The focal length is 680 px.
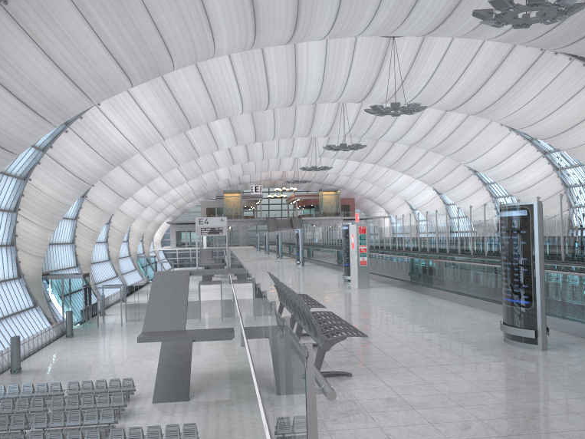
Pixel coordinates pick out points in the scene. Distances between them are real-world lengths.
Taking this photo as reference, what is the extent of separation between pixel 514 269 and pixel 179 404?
20.8 meters

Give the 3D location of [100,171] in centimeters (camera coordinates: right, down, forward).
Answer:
(-1360, -339, 4887)

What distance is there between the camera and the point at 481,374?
711 cm

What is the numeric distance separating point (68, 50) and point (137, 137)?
66.1 ft

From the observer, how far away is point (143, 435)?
68.7ft

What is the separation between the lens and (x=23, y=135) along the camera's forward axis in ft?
101

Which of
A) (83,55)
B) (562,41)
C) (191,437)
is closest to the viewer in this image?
(191,437)

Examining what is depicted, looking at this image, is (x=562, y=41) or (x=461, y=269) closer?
(x=461, y=269)

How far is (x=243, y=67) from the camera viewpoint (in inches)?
1762

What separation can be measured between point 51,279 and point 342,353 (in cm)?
4762

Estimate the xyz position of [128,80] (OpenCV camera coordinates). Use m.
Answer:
(-7.55, -6.42, 31.84)

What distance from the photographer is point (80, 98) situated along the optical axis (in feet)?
102

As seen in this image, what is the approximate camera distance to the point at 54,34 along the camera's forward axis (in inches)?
1054

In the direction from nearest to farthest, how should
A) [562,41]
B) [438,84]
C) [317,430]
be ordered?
1. [317,430]
2. [562,41]
3. [438,84]

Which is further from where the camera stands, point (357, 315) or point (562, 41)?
point (562, 41)

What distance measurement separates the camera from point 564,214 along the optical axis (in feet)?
42.3

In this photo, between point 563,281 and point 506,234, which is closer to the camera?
point 506,234

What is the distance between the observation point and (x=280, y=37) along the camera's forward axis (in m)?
33.3

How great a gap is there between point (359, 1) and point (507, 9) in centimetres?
861

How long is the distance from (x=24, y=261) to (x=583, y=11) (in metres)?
37.9

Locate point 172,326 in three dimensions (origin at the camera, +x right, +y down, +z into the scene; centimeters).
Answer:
(-480, 431, 2757)

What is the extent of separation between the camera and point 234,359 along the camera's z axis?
3655cm

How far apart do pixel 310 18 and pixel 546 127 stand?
28.2m
